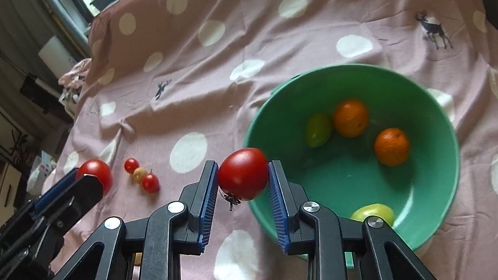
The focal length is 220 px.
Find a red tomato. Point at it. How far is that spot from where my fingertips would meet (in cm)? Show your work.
Where the fingertips would meet: pixel (246, 170), depth ≈ 12.9 cm
Red tomato: pixel (244, 173), depth ≈ 10.9 cm
Ahead = object depth − fingertip depth = 10.9 − 12.9 = -2.0 cm
Right of the fingertips ≈ -0.1 cm
Down from the fingertips ≈ -0.4 cm
Straight-line distance = √(ahead² + right² + down²) = √((-2.0)² + (-0.1)² + (-0.4)²) = 2.0 cm
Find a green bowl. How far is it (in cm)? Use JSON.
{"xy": [341, 175], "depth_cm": 22.1}
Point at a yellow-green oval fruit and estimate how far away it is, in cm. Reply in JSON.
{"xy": [378, 210], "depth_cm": 15.7}
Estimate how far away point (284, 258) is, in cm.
17.8
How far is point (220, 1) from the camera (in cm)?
48.7
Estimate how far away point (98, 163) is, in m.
0.113
